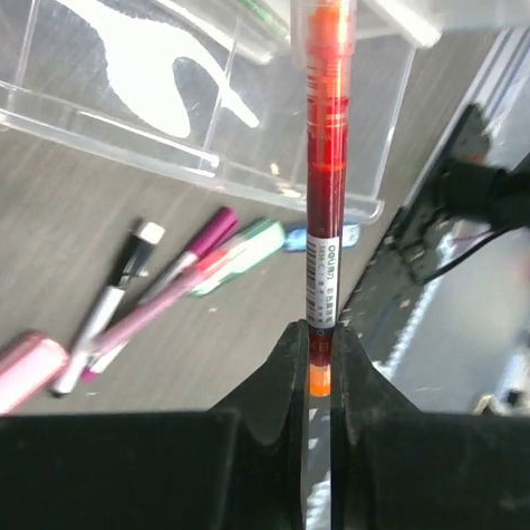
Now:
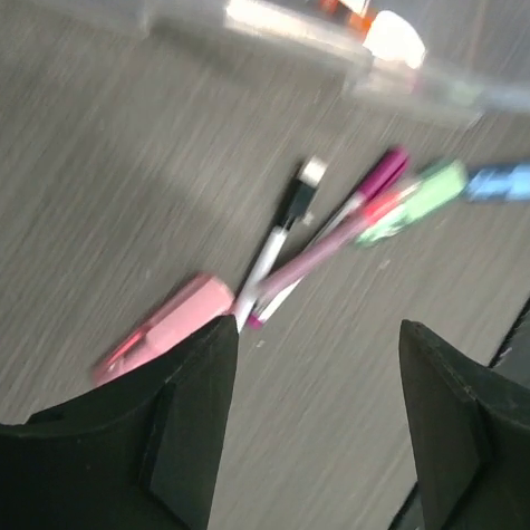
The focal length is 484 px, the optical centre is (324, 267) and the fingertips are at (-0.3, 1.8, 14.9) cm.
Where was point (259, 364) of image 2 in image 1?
[92, 411]
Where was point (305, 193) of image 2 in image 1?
[143, 249]
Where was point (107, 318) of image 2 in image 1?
out of view
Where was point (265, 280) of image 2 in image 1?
[100, 337]
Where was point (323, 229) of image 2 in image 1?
[158, 283]
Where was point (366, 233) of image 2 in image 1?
[198, 287]
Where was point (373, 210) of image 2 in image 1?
[205, 267]
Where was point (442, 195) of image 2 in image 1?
[265, 249]
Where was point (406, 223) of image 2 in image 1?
[234, 274]
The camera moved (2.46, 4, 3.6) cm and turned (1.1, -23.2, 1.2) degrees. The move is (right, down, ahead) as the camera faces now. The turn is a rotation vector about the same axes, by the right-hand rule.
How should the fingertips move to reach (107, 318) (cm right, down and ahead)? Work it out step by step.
Same point in image 1: out of view, so can't triangulate
Estimated depth: about 25.5 cm
Right of the camera = (x - centre x) * depth / focal length = (107 - 324) * 25.5 / 484 = -11.4 cm
Down from the camera = (y - centre y) * depth / focal length = (318 - 267) * 25.5 / 484 = 2.7 cm
From the fingertips = (right, down, depth) - fingertips = (-11.4, 2.7, 25.5) - (-0.3, 1.8, 14.9) = (-11.1, 0.9, 10.6) cm
Would closing now pinch that exact spot? no
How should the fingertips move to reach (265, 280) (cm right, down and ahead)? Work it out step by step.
Same point in image 1: (100, 337)
Lens distortion: small
With the camera's turn undone = (100, 337) rotated by (-1.1, 23.2, -1.2) degrees = (311, 342)
Shift in y = 342 - 280 = 62 px
Pixels from centre = 342 - 267 = 75 px
Depth = (focal length * move down - pixels from centre * move ahead) / shift = (484 * 4 - 75 * 3.6) / 62 = (1936 - 270) / 62 = 1666 / 62 = 26.9 cm
Right of the camera = (x - centre x) * depth / focal length = (265 - 324) * 26.9 / 484 = -3.3 cm
Down from the camera = (y - centre y) * depth / focal length = (280 - 267) * 26.9 / 484 = 0.7 cm
From the fingertips = (right, down, depth) - fingertips = (-3.3, 0.7, 26.9) - (-0.3, 1.8, 14.9) = (-3.0, -1.1, 12.0) cm
Would closing now pinch that exact spot? no
